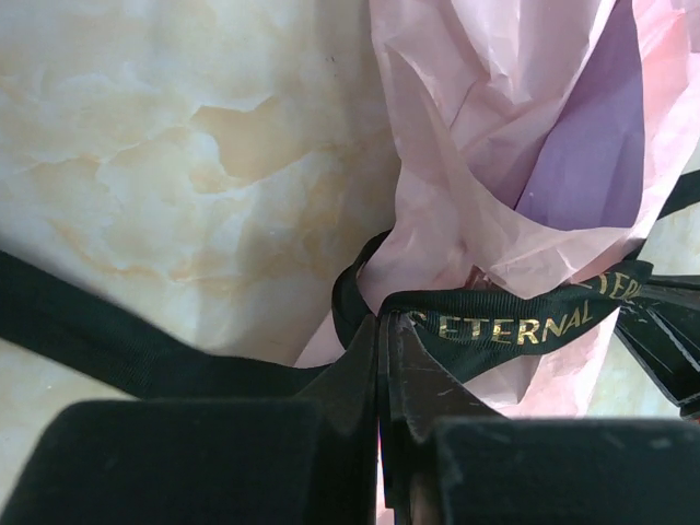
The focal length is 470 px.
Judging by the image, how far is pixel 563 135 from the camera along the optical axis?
0.462 ft

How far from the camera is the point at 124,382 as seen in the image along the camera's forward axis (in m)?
0.173

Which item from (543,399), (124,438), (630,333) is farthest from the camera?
(630,333)

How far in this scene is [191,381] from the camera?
0.184 metres

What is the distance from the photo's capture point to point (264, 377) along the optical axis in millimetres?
196

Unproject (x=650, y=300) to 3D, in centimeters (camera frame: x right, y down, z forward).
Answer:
(16.0, 2.0, 23.9)

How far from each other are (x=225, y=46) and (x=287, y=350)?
0.118 m

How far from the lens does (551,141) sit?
0.142 m

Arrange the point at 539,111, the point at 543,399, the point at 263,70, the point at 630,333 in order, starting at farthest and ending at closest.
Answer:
the point at 630,333, the point at 543,399, the point at 263,70, the point at 539,111

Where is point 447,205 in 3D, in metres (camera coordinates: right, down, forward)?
(0.032, -0.019, 0.153)

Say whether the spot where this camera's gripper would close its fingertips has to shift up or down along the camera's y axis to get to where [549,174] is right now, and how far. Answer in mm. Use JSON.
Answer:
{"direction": "up", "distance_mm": 47}

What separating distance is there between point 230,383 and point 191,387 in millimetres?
14

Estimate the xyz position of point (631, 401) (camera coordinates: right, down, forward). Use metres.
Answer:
(0.218, 0.108, 0.347)

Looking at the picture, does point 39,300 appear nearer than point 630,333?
Yes

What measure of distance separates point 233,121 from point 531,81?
102mm

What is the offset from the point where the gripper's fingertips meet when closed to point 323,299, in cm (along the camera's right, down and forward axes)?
(-2.3, -0.4, 5.6)

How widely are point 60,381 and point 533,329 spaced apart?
159 millimetres

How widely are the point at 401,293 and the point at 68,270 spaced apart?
10.8 cm

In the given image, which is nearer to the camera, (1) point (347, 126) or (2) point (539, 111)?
(2) point (539, 111)

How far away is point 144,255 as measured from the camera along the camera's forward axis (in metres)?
0.169

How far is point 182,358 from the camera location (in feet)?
0.594

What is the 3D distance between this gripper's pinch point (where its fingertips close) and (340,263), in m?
0.061

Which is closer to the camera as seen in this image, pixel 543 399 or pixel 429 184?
pixel 429 184

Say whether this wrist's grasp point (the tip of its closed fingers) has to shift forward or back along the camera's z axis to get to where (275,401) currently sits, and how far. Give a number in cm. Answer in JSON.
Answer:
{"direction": "back", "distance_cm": 11.4}

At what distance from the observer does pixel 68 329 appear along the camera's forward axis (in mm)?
162

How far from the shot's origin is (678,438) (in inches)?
1.20

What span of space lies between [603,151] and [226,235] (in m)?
0.132
